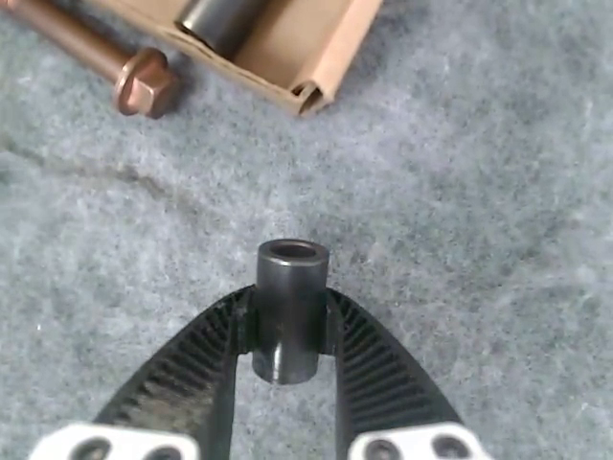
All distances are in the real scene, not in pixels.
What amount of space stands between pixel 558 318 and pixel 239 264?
108mm

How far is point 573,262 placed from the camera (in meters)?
0.145

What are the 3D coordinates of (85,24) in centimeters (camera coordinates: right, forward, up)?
(-6.7, 12.6, 6.0)

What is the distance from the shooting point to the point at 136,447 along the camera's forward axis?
0.231 ft

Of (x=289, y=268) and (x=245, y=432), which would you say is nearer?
(x=289, y=268)

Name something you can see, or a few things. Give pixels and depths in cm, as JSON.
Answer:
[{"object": "upright black sleeve", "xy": [292, 288], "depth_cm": 11.1}]

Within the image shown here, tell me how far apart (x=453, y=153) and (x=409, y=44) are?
0.037 meters

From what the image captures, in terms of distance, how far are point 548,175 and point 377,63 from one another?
6.7cm

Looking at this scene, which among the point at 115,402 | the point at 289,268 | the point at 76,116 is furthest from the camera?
the point at 76,116

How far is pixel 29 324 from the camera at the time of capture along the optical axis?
0.435 ft

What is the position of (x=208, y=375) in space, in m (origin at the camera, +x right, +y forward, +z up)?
(-0.023, 0.091, -0.030)

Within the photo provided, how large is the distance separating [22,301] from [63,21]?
84 mm

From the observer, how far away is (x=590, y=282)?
14.6 centimetres

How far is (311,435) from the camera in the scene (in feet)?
0.462

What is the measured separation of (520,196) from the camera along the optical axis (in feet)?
0.467

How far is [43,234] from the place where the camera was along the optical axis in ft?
0.432

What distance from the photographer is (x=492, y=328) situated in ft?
0.472
